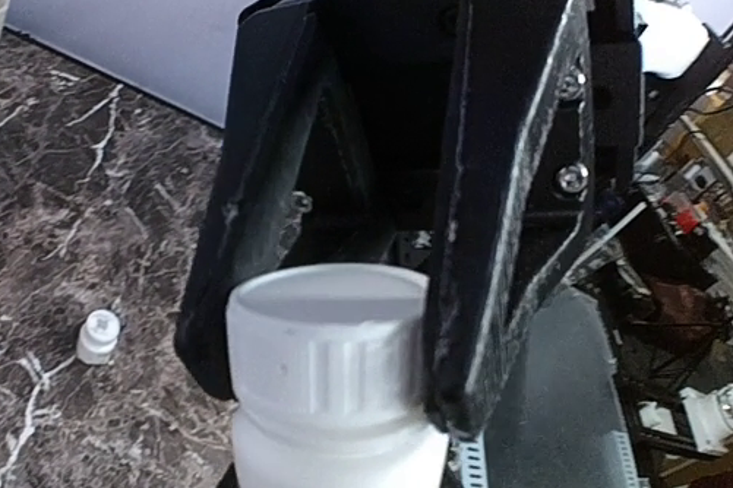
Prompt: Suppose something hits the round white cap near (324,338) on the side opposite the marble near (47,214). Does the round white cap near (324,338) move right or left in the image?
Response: left

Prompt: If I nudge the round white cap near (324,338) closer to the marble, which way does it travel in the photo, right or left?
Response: left

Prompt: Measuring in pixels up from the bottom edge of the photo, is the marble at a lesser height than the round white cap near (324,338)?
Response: no

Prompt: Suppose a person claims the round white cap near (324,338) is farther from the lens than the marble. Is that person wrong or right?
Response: wrong

